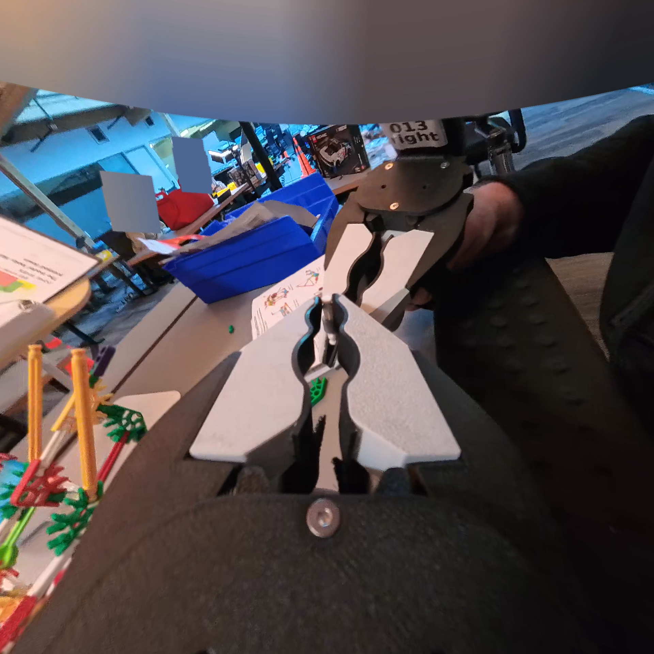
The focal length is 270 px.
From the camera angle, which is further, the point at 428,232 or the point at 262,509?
the point at 428,232

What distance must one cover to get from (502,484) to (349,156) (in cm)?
183.0

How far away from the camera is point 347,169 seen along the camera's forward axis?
1654 millimetres

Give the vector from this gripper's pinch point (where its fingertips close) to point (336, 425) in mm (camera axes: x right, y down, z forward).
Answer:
(8, 99, 80)

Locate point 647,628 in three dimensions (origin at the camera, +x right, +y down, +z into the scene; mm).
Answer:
(113, 106, 97)

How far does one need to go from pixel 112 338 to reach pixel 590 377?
172.90 inches

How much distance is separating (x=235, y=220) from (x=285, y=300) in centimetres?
13.3

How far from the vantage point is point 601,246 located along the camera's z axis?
0.266 m

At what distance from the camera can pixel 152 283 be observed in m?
3.888

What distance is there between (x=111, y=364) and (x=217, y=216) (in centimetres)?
243.2

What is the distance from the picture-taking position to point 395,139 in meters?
0.187

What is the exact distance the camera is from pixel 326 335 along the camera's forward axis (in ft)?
0.544

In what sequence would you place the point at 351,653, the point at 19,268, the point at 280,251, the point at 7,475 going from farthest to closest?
the point at 280,251 → the point at 19,268 → the point at 7,475 → the point at 351,653

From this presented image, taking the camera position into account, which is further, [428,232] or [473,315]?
[473,315]

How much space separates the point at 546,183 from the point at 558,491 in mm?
242

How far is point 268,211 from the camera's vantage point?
1.261ft

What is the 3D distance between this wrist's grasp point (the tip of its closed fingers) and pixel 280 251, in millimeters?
313

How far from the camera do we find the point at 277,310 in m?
0.377

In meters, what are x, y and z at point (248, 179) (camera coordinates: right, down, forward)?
(-0.827, -1.552, 2.891)

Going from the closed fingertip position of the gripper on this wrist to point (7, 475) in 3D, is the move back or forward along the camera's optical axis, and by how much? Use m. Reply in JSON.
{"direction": "forward", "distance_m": 0.052}

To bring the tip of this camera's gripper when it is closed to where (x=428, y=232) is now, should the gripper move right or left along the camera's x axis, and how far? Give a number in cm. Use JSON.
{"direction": "right", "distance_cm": 6.2}

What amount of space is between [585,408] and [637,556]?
6.5cm

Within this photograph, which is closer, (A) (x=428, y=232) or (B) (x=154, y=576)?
(B) (x=154, y=576)

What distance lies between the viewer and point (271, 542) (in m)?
0.046

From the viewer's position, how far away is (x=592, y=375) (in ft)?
0.530

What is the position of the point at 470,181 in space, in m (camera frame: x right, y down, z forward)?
(0.094, -0.095, 0.179)

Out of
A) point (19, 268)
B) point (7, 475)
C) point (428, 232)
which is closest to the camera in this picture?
point (428, 232)
